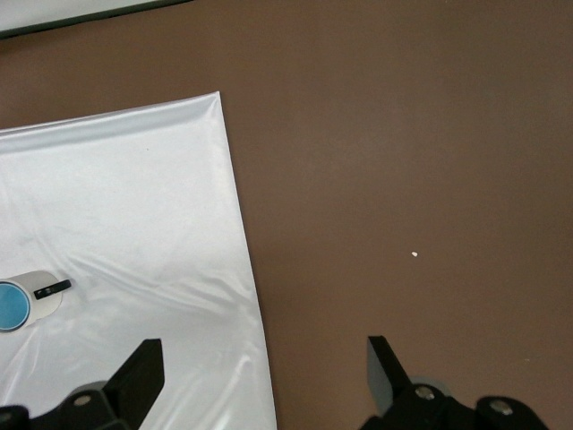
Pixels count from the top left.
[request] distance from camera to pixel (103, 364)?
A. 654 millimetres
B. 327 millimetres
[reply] A
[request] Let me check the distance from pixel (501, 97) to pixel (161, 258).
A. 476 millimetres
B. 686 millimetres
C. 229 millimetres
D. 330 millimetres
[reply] B
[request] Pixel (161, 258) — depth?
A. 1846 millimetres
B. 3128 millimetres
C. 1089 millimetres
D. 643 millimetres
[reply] D
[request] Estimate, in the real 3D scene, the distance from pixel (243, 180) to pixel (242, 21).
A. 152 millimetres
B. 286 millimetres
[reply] B
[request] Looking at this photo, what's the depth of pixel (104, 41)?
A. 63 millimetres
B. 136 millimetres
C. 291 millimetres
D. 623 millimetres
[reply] D
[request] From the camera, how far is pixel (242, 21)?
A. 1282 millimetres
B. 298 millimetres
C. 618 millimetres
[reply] C
